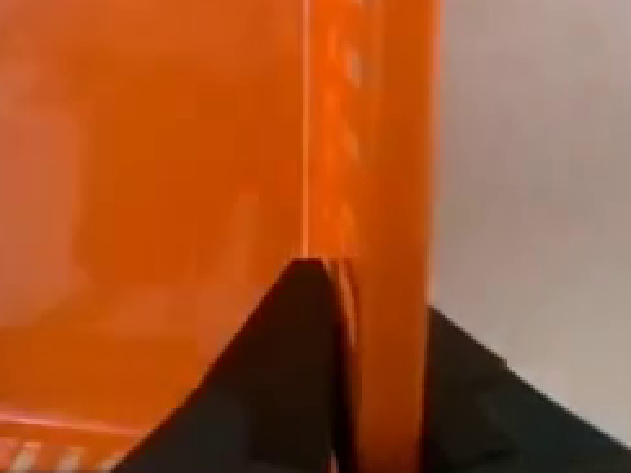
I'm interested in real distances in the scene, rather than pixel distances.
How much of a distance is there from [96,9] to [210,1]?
1.8cm

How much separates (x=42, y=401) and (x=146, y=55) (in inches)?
2.59

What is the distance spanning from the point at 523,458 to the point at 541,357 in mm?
80

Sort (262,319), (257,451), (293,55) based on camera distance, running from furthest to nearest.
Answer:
1. (293,55)
2. (262,319)
3. (257,451)

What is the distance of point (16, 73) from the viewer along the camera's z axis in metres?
0.131

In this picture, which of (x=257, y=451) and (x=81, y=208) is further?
(x=81, y=208)

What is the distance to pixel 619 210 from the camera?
0.134 m

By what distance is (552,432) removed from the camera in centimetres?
6.8

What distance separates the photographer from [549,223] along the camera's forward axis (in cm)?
13.4

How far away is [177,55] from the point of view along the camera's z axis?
128 mm

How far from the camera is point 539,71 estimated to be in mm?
127

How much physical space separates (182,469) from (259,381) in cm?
1.5

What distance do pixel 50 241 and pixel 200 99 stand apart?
0.037 metres

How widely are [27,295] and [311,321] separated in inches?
2.97

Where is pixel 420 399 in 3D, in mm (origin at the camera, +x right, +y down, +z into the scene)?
(8, 13, 69)

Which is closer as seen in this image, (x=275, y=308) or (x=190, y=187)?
(x=275, y=308)

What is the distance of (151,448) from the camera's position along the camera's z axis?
0.205 feet

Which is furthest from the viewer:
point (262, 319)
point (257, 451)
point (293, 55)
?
point (293, 55)

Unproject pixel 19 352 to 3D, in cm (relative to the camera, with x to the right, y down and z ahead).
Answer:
(-5.3, 2.1, 14.6)

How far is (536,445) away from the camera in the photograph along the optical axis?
67mm

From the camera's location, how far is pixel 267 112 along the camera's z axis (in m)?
0.129

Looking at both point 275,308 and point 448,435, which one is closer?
point 448,435

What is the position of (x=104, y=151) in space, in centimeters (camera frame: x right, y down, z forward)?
(-3.5, -1.4, 13.4)
